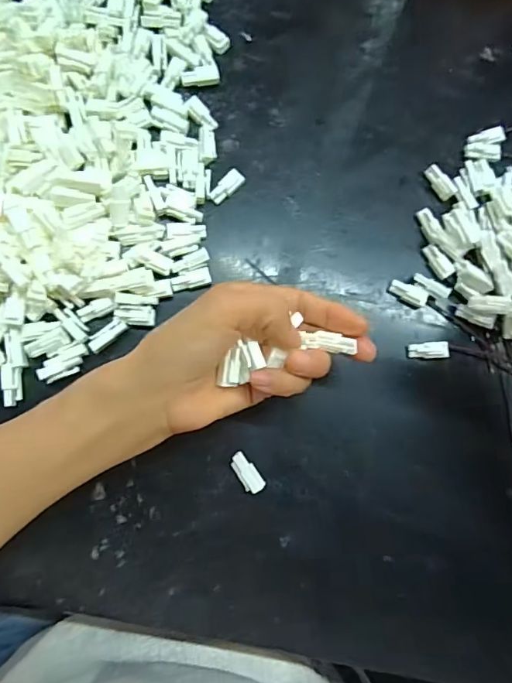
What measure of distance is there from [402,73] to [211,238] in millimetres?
195

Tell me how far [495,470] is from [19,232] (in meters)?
0.334

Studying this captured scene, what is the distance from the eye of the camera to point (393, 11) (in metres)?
0.355

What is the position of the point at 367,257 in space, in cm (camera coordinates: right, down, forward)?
(7.6, -5.7, 32.2)

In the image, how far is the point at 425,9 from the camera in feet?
1.182

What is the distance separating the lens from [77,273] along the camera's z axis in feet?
0.899

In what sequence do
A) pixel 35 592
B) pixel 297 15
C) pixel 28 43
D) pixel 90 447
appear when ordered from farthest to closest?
pixel 297 15 > pixel 28 43 > pixel 35 592 > pixel 90 447

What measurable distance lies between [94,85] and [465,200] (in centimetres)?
26.0

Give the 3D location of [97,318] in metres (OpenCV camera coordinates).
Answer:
(-0.099, -0.015, 0.290)

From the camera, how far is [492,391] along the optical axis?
32.1 cm

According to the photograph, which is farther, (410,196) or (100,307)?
(410,196)

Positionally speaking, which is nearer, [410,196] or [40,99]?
[40,99]

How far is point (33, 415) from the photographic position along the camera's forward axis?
232 millimetres

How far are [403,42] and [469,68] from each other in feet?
0.177

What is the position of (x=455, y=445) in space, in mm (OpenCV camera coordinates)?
(133, 69, 315)

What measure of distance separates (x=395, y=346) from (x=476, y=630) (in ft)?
0.607

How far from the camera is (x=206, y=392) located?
9.91 inches

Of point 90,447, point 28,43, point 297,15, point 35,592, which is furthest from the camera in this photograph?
point 297,15

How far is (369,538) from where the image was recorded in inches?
11.64

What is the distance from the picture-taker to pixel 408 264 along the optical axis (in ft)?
1.073

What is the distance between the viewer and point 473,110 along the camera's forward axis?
35.2 cm

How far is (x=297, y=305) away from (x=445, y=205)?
14.7 cm

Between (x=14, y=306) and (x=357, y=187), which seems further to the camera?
(x=357, y=187)
